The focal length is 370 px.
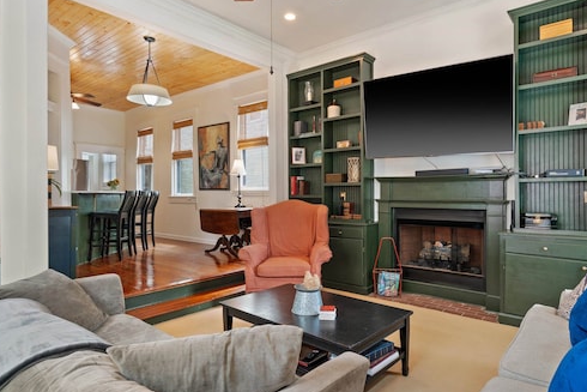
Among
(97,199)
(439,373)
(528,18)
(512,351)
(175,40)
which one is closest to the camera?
(512,351)

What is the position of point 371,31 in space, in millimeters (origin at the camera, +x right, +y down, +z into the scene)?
(968, -2005, 4465)

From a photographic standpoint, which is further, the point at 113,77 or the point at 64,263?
the point at 113,77

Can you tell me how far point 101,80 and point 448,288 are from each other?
6.72m

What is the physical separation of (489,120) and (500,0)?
4.13ft

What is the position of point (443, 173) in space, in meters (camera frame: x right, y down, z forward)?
(1.58, -0.24, 3.77)

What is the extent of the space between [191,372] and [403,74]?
372 centimetres

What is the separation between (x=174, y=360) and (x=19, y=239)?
108 inches

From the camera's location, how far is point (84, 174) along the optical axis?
8845 millimetres

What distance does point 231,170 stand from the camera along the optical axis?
20.7 feet

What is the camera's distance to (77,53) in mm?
5697

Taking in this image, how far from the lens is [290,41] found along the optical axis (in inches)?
192

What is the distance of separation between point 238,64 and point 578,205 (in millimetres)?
4939

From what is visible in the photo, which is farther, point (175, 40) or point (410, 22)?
point (175, 40)

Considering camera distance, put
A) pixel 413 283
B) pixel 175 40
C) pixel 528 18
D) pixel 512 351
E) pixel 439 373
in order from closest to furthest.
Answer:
pixel 512 351 → pixel 439 373 → pixel 528 18 → pixel 413 283 → pixel 175 40

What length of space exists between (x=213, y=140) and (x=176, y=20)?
11.0 ft

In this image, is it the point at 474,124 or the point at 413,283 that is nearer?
the point at 474,124

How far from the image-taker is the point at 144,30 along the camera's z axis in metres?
4.78

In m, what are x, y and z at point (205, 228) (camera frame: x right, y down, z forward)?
(-1.35, 0.50, 5.95)

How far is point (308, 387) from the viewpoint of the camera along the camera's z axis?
0.97m

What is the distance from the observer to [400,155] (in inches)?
155

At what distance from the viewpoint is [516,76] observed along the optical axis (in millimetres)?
3241

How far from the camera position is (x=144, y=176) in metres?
8.96
